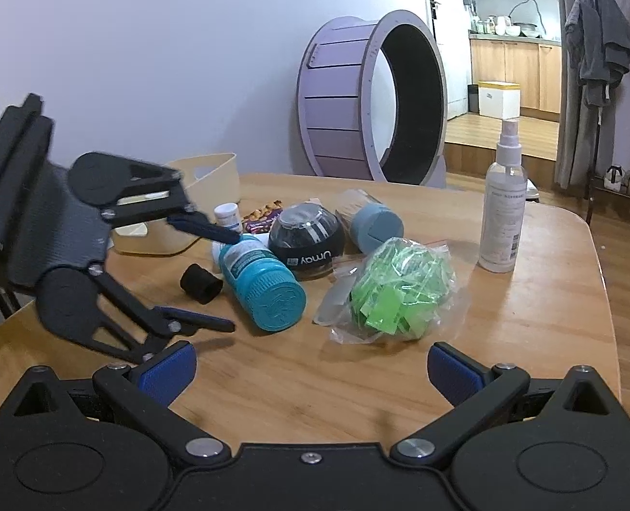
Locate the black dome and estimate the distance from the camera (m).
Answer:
(306, 239), 0.311 m

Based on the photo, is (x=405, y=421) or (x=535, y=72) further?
(x=535, y=72)

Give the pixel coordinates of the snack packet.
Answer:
(263, 218)

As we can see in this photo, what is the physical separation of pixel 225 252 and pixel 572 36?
1699mm

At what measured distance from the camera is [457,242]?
352 mm

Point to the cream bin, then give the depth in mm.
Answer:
(209, 179), 434 mm

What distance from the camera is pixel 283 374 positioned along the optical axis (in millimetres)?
233

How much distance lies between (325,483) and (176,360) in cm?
8.0

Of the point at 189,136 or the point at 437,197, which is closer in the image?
the point at 437,197

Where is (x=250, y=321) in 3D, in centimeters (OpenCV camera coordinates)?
(-5.2, 5.3, 28.5)

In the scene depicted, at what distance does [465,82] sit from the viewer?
2.753 meters

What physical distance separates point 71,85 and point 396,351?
0.971m

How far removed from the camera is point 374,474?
2.01 inches

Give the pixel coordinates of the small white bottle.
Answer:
(226, 215)

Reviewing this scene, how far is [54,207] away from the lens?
17.0 centimetres

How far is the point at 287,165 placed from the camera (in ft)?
4.631

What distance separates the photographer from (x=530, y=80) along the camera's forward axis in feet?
8.350

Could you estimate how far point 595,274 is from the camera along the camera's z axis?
273 mm

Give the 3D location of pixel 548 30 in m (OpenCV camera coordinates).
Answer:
(2.287, -2.211, 2.459)

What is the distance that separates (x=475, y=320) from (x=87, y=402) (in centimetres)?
25.3

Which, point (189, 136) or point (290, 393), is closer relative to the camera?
point (290, 393)
